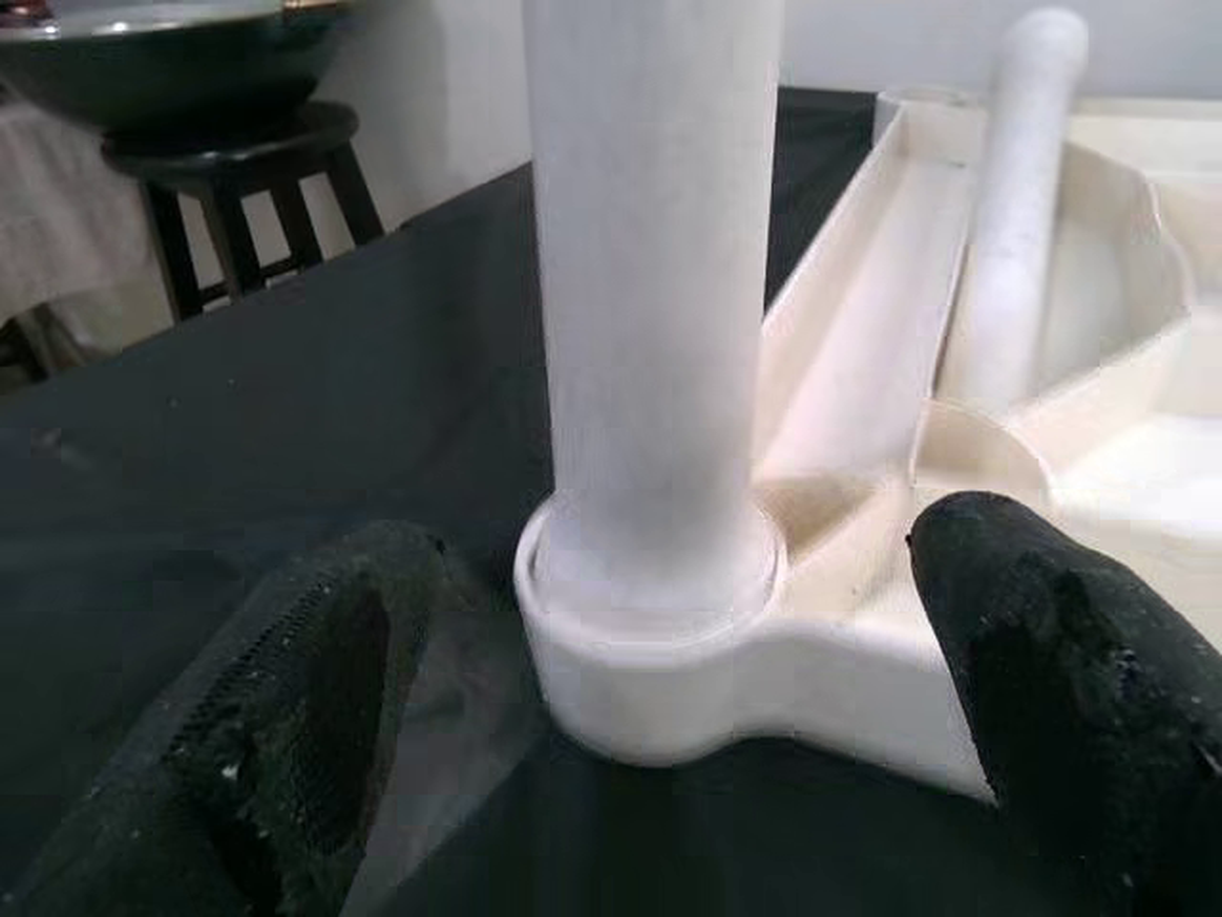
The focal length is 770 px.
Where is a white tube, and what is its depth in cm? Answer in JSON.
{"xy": [652, 90], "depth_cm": 9.0}
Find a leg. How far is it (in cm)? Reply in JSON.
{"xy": [346, 176], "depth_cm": 91.2}
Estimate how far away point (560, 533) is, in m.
0.13
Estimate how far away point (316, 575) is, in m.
0.08
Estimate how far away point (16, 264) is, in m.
0.90
